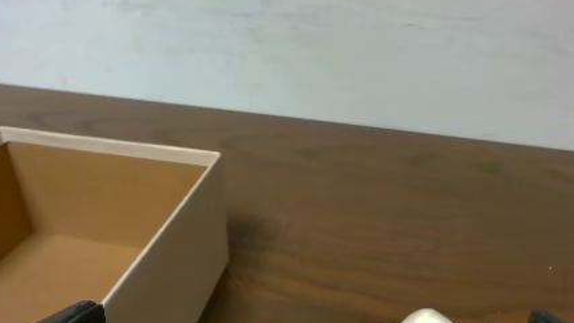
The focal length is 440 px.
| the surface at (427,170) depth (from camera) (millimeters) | 501 |
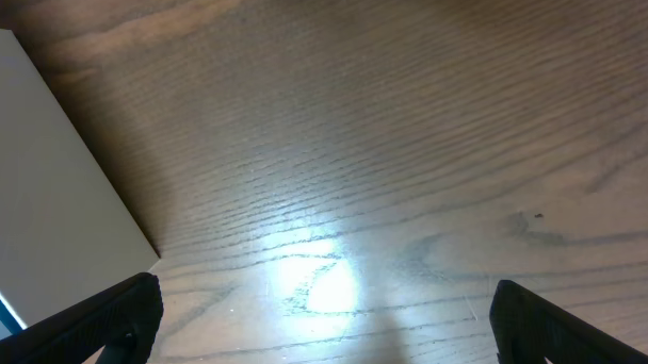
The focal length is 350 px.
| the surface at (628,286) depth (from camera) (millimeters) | 246 |
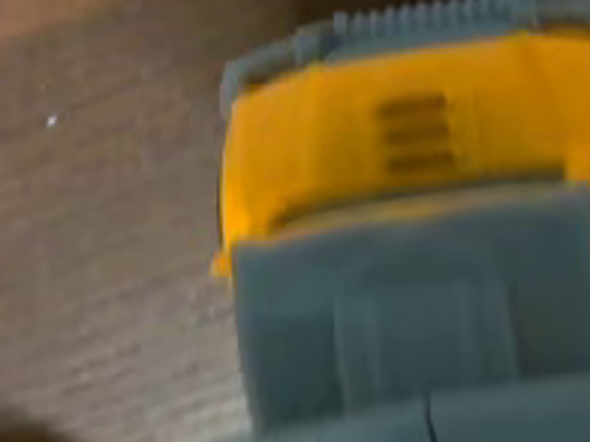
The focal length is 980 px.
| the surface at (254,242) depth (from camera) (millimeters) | 101 |
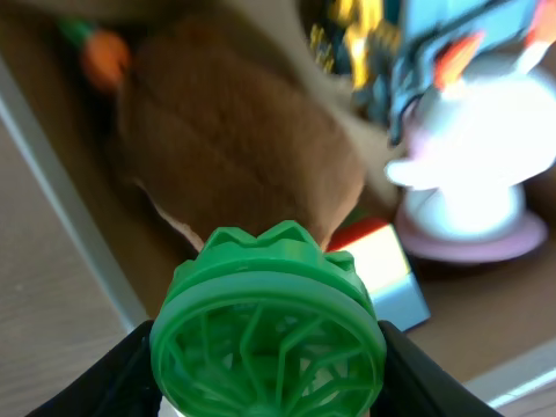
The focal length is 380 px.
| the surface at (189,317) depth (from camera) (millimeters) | 72 |
